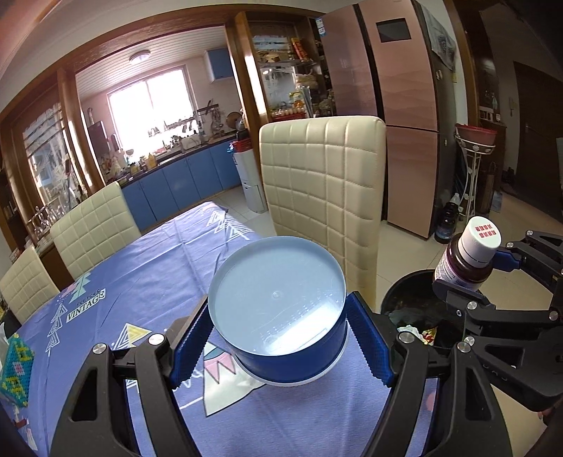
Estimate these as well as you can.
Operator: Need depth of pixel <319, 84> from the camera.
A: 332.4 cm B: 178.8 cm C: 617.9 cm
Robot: B
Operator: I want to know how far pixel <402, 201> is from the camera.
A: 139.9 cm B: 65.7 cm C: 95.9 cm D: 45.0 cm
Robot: A
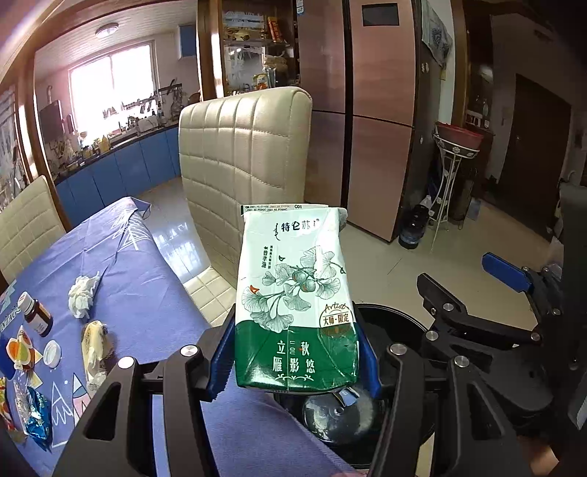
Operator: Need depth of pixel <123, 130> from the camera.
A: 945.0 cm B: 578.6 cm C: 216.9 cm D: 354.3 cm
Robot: C
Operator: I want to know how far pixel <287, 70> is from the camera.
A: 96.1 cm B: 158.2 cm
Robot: B
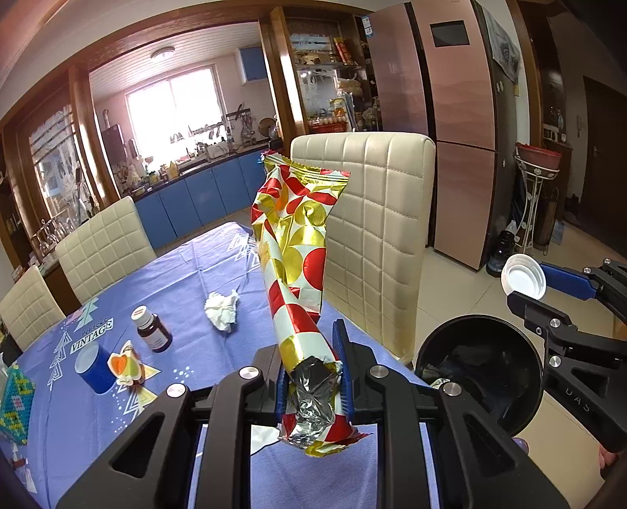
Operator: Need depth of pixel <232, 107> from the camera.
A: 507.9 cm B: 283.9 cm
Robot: B
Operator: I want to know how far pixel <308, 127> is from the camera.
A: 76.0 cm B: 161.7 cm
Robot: B
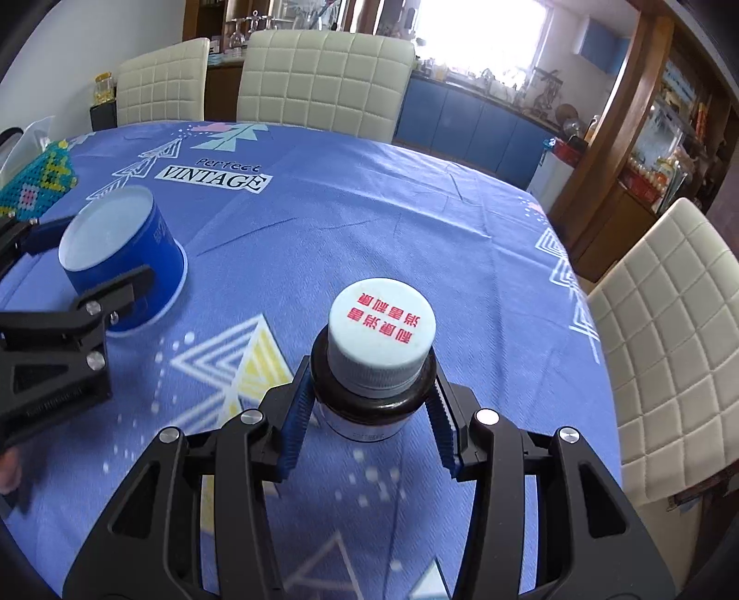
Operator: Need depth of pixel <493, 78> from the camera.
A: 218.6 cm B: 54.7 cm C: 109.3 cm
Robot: A
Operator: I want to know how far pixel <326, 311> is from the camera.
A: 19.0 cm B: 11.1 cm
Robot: A
